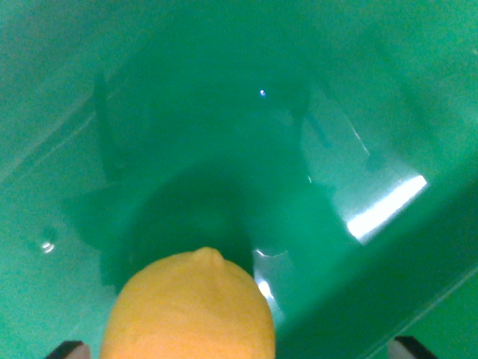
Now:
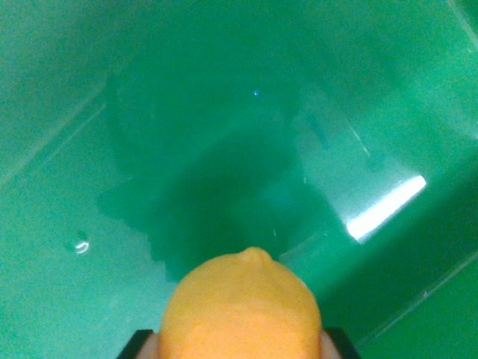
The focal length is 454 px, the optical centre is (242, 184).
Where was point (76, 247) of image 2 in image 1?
[41, 246]
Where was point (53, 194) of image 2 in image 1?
[18, 188]
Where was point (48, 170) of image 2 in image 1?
[13, 162]
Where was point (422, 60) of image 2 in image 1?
[425, 55]
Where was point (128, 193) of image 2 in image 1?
[102, 190]
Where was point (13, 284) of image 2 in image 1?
out of view
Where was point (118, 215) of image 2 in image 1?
[90, 214]
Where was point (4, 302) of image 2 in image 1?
out of view
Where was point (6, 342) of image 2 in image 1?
out of view
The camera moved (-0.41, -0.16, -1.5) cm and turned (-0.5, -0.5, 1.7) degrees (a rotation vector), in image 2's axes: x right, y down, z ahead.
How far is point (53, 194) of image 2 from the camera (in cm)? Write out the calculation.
Same point in image 1: (18, 188)
Lens distortion: small
Without the rotation = (18, 188) rotated by (0.5, 0.5, -1.7) degrees = (23, 191)
Disparity in x = 23 - 53 = -30 px
Pixels from centre = 23 - 242 = -219 px
Depth = (focal length · move right - pixels from centre · move ahead) / disparity = (454 · (-0.41) - (-219) · (-1.5)) / (-30) = (-186.14 - 328.5) / (-30) = -514.64 / (-30) = 17.2 cm
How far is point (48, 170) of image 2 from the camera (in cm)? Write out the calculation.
Same point in image 1: (13, 162)
Lens distortion: small
Without the rotation = (13, 162) rotated by (0.5, 0.5, -1.7) degrees = (17, 165)
Disparity in x = 17 - 48 = -31 px
Pixels from centre = 17 - 242 = -225 px
Depth = (focal length · move right - pixels from centre · move ahead) / disparity = (454 · (-0.41) - (-225) · (-1.5)) / (-31) = (-186.14 - 337.5) / (-31) = -523.64 / (-31) = 16.9 cm
